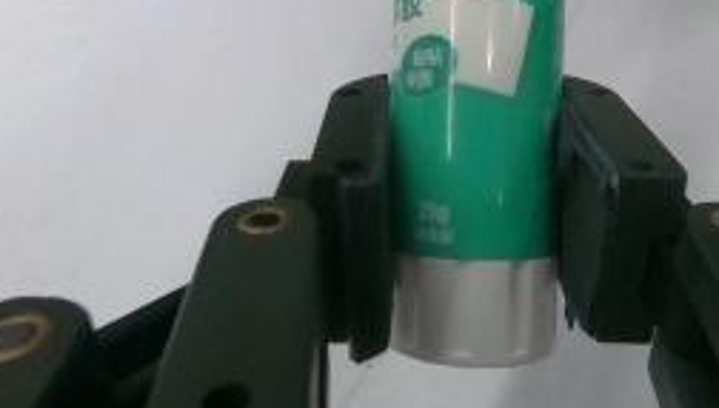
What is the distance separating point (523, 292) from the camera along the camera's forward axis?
76 mm

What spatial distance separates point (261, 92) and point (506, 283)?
173 mm

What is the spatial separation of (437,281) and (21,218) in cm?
21.0

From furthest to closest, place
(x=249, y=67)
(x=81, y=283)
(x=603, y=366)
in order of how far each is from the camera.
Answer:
(x=249, y=67) → (x=81, y=283) → (x=603, y=366)

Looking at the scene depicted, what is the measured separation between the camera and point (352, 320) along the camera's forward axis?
0.072m

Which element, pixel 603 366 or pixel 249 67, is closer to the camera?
pixel 603 366

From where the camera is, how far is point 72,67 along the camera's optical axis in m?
0.273

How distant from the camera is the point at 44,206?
0.237m

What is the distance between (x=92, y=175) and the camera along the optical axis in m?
0.237

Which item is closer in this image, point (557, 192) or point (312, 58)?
point (557, 192)

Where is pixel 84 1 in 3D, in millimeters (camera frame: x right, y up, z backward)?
(-125, 93, -293)

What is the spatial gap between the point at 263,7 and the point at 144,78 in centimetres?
5.6

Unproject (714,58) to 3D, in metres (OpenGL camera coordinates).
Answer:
(0.110, 0.045, -0.179)

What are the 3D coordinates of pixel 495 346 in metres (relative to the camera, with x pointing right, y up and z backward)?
(0.017, -0.018, -0.076)

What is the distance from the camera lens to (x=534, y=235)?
0.075 meters

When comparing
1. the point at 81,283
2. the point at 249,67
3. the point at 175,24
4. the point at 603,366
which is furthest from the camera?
the point at 175,24

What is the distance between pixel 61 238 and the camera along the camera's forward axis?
0.746ft

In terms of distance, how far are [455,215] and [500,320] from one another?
1.4cm

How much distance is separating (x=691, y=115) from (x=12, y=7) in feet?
0.999

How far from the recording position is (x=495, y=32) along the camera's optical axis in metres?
0.072

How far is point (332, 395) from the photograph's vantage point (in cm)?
17.0

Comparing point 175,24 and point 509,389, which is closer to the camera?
point 509,389

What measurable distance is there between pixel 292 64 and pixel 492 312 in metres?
0.176
